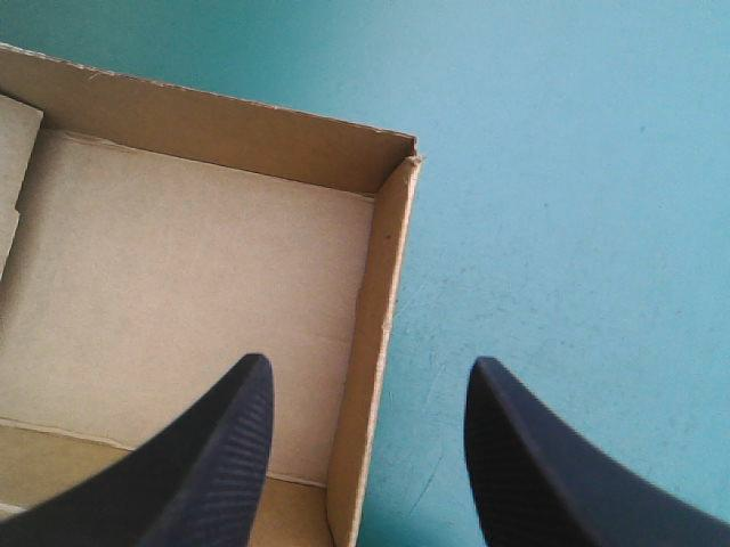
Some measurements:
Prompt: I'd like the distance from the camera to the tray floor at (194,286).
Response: approximately 348 mm

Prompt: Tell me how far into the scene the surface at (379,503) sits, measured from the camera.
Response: approximately 332 mm

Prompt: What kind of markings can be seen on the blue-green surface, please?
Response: Faint scratches and small specks

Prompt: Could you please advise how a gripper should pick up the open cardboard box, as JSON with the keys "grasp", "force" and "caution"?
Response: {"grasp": "pinch one upright side wall, with one finger inside and one outside", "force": "gentle", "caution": "avoid crushing or bending the thin walls"}

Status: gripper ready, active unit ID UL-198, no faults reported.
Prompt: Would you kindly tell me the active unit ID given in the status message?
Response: The active unit ID is UL-198.

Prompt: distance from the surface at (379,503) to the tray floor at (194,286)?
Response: approximately 170 mm

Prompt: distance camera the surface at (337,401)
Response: approximately 339 mm

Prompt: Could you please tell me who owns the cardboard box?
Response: The photo can't tell me that.

